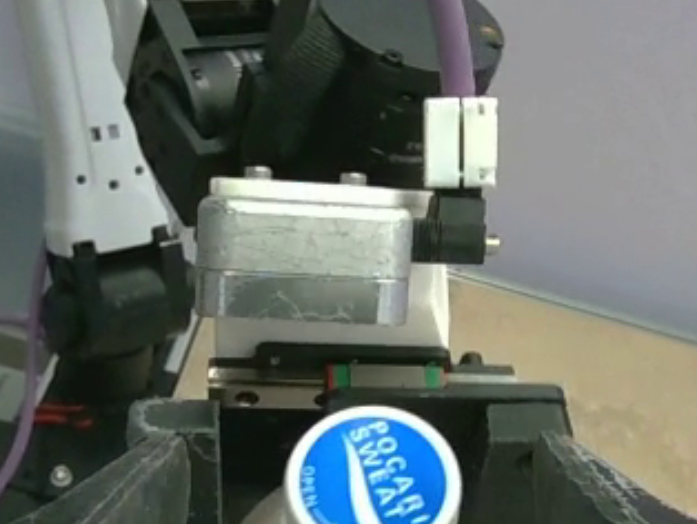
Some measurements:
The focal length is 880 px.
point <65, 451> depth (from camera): 566 mm
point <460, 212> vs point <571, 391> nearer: point <460, 212>
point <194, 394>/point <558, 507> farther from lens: point <194, 394>
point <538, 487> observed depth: 140 mm
